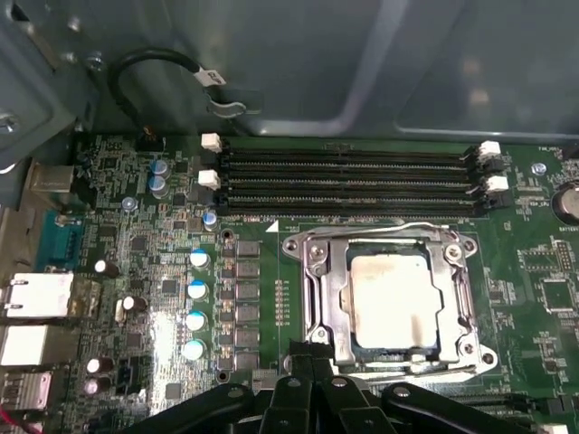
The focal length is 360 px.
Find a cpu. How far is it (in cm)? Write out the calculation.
Position in the image: (393, 298)
Edges: (391, 253), (391, 349)
Apparent size = 349 - 253 = 96 px
Actual size ≈ 4.5 cm
Depth = focal length * actual size / apparent size = 360 * 4.5 / 96 = 16.9 cm
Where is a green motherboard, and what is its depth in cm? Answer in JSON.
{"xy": [145, 243], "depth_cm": 17.8}
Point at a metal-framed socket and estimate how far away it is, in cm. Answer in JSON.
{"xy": [317, 271], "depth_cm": 17.7}
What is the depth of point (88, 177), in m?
0.19
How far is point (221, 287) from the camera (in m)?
0.17
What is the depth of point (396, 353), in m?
0.17
